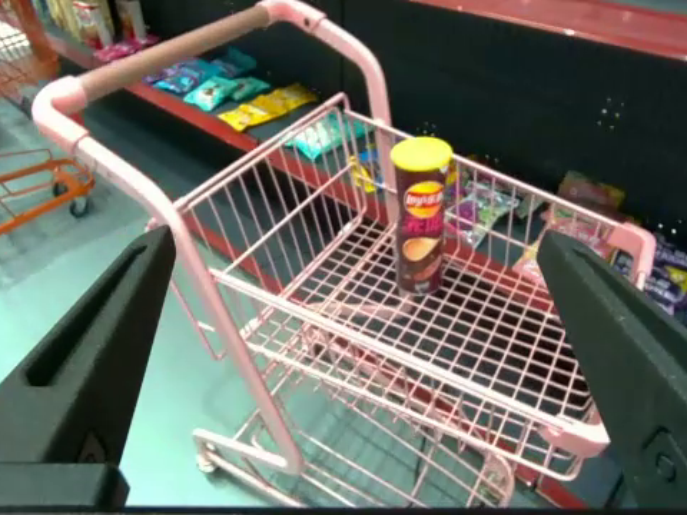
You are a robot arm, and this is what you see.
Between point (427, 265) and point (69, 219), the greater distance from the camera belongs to point (69, 219).
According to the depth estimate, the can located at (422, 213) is 55 centimeters from the camera.
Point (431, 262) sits 60 centimeters from the camera.
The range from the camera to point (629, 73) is 77 centimeters.
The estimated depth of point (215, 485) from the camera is 97 centimeters.
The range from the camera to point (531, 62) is 85 centimeters.
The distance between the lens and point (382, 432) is 103 centimeters.
